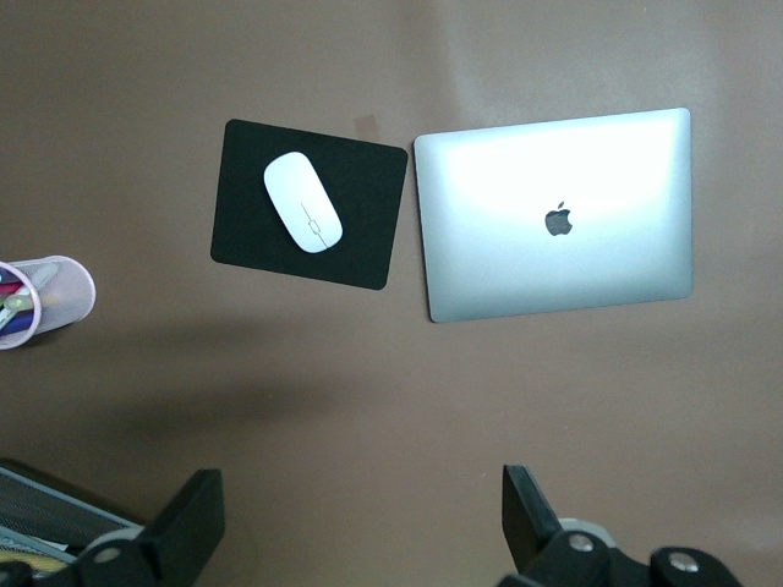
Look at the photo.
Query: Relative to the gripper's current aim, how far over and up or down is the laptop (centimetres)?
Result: 18.3 right, 12.1 up
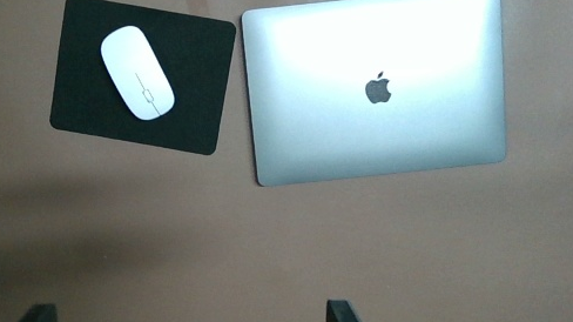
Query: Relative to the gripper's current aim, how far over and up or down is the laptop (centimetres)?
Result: 19.7 right, 9.4 up
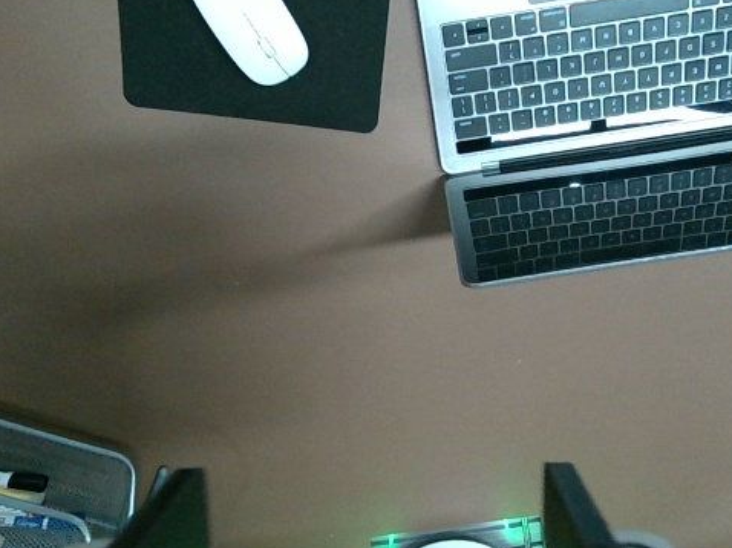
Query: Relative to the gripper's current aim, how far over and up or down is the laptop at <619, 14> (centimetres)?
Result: 16.6 right, 22.2 up
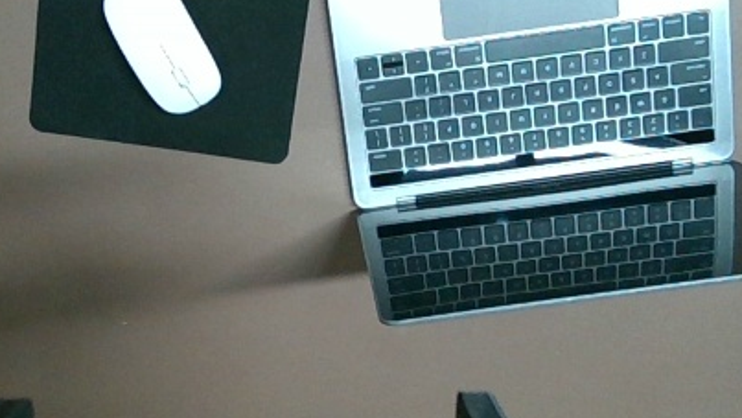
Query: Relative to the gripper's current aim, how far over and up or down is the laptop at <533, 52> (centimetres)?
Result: 19.1 right, 9.7 up
